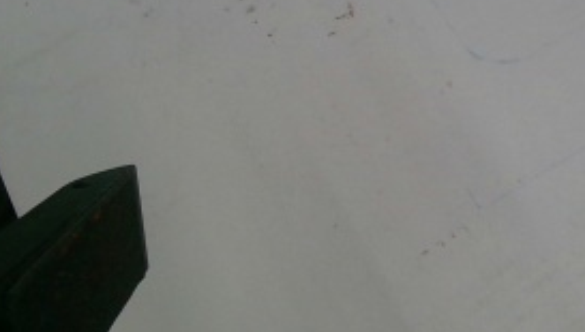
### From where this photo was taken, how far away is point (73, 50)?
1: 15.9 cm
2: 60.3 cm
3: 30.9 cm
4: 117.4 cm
3

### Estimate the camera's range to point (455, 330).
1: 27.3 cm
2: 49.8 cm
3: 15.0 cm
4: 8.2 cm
1

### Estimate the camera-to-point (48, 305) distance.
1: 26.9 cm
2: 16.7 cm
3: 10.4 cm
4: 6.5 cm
4

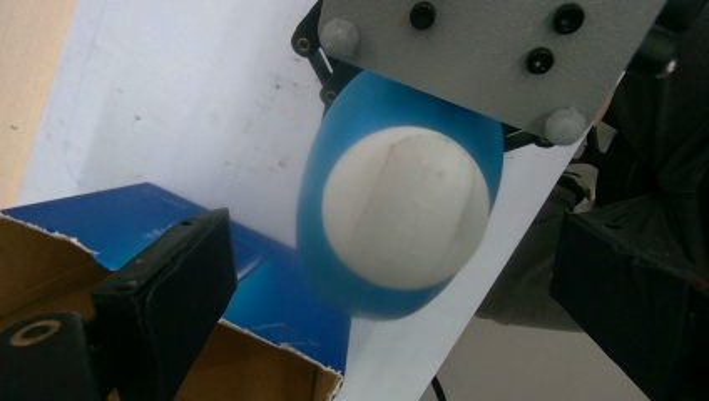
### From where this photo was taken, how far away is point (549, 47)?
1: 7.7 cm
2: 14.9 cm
1

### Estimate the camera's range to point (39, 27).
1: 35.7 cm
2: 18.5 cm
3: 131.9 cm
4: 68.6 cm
1

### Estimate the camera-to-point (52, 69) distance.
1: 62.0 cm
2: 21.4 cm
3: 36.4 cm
3

